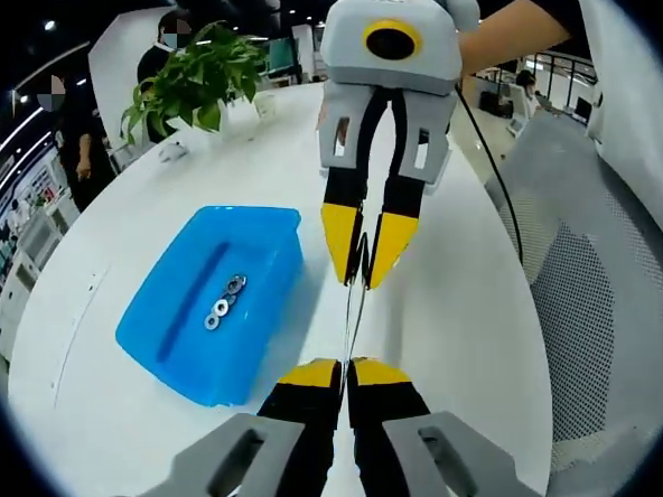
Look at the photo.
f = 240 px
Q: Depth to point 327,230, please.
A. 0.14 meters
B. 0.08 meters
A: A.
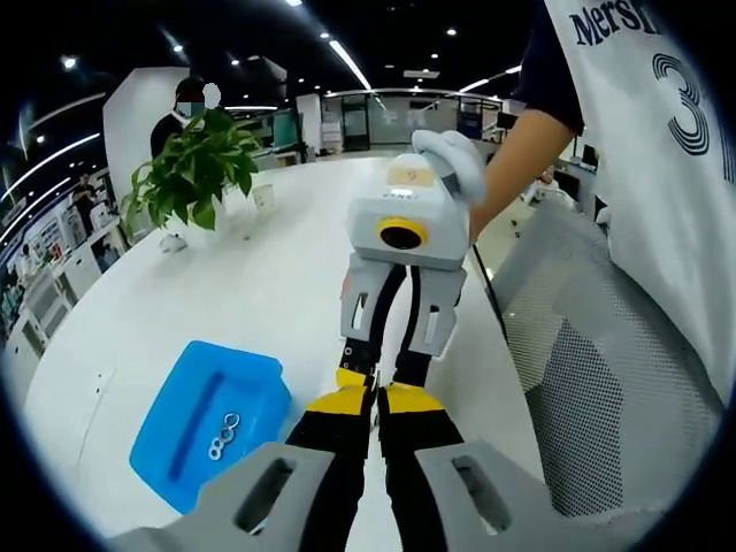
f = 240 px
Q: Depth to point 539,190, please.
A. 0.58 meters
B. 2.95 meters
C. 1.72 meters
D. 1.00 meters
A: C.
